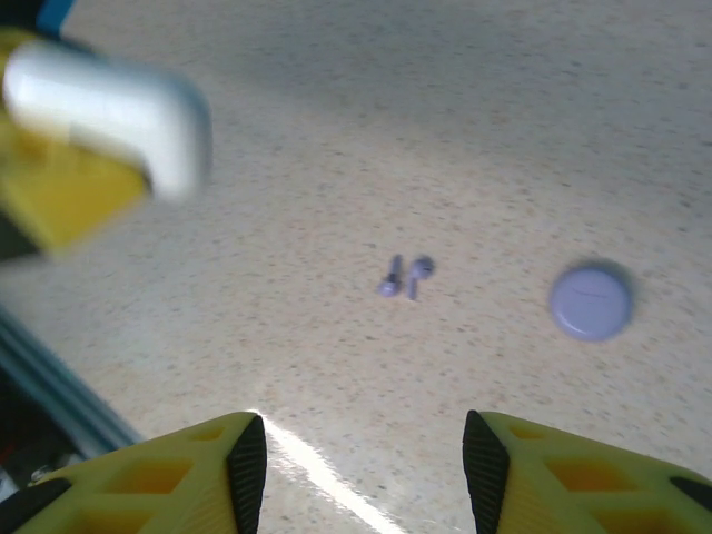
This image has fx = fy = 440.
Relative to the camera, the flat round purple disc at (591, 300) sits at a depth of 0.279 metres.
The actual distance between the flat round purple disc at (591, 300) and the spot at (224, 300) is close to 0.297 metres.
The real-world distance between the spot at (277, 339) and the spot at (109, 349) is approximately 0.193 metres.
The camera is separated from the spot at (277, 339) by 0.372 metres.
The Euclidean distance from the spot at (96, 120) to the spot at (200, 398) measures 0.312 metres.
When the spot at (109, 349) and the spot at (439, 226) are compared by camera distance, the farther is the spot at (109, 349).
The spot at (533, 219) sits 0.318 metres from the camera.
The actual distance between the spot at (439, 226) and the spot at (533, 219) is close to 0.068 metres.
